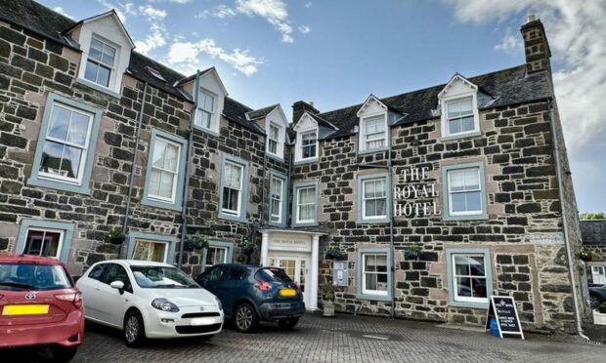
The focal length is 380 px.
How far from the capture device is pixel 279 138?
18156 mm

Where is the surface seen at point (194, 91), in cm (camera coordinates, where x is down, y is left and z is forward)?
(-337, 403, 1416)

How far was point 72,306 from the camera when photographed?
19.2 ft

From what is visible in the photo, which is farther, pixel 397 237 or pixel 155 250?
pixel 397 237

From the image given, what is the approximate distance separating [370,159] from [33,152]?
11814mm

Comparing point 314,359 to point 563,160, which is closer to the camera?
point 314,359

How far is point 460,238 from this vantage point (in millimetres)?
13531

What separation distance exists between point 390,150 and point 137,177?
9.72m

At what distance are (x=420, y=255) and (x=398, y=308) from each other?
86.8 inches

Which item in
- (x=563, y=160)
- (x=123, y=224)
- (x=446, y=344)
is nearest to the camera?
(x=446, y=344)

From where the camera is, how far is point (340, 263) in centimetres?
1592

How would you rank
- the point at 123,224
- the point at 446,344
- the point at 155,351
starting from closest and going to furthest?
1. the point at 155,351
2. the point at 446,344
3. the point at 123,224

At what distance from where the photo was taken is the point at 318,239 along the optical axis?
53.4 ft

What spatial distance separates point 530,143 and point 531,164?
0.72 m

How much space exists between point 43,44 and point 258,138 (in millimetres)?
8458

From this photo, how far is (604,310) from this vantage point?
16.3 meters

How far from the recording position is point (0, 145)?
920cm

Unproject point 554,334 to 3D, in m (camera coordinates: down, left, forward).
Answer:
(4.58, -7.54, 11.38)

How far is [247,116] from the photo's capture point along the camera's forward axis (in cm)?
1762

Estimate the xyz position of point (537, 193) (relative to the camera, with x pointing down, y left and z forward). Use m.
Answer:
(0.40, -7.67, 12.43)

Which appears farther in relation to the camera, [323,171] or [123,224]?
[323,171]

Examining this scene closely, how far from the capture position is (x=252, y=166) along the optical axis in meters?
16.3

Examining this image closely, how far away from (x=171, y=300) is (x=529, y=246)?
11.0m
